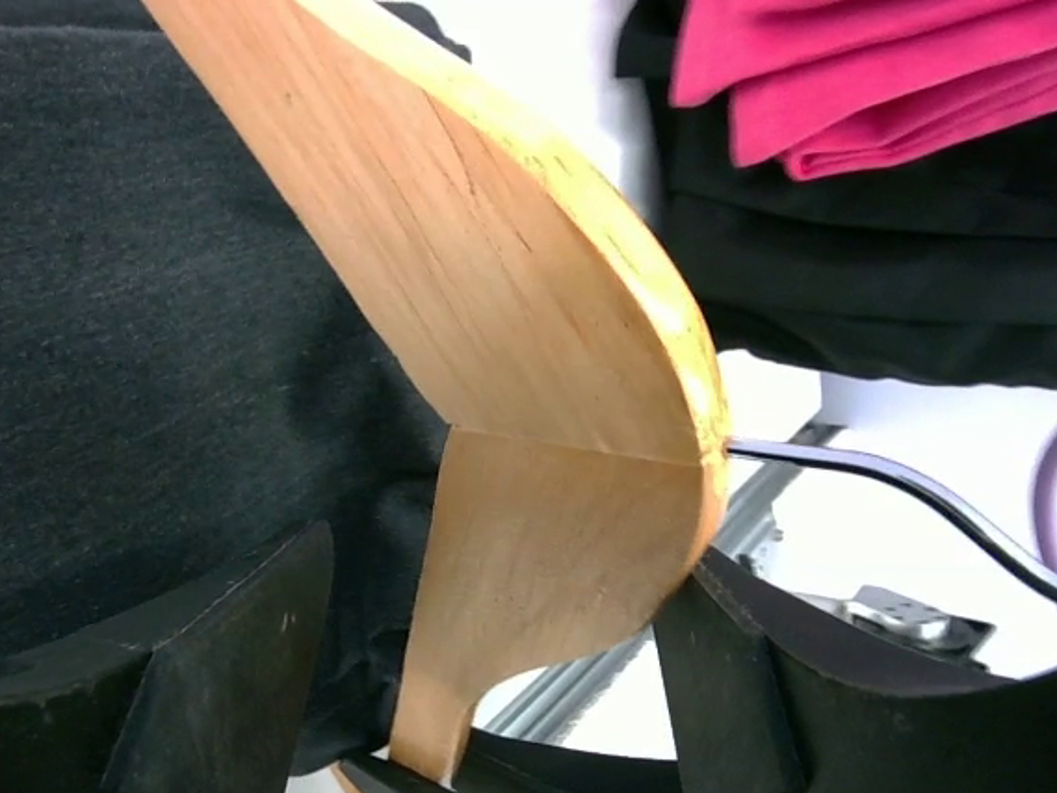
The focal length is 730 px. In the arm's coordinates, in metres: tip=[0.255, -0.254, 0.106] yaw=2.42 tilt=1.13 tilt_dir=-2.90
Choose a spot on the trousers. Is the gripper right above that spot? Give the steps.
Trousers: at (99, 279)
Spot straight below the gripper: (264, 505)
Offset right in the image: about -0.043 m
Offset up in the image: about 0.057 m
Image right, in the arm's axes = (cos(yaw), sin(yaw)) = (cos(2.42), sin(2.42)) = (-0.751, 0.661)
Image up, in the arm's axes = (-sin(yaw), cos(yaw)) = (-0.661, -0.751)
Move = offset right * image right + offset up * image up = -0.043 * (-0.751, 0.661) + 0.057 * (-0.661, -0.751) = (-0.005, -0.071) m
New position = tip + move = (0.255, -0.254) + (-0.005, -0.071) = (0.250, -0.325) m
Length of the move = sqrt((-0.005)^2 + (-0.071)^2) = 0.071 m
Lined up (within 0.02 m)? 0.071 >= 0.02, so no
